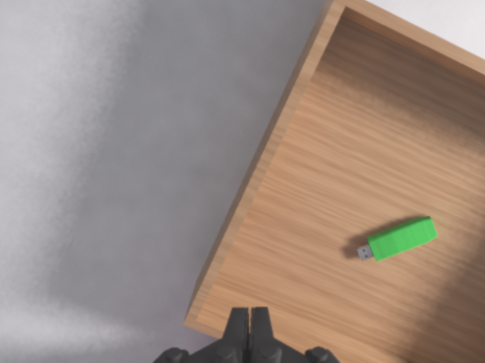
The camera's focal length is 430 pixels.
Looking through the wrist camera, the vertical separation between the gripper's forward line and the tray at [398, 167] is 1.6 in up.
Looking through the wrist camera, the vertical separation between the gripper's forward line and the spot at [22, 144] is 2.0 in up.
Looking through the wrist camera, the vertical separation between the gripper's forward line and the spot at [205, 184] is 1.2 in up.
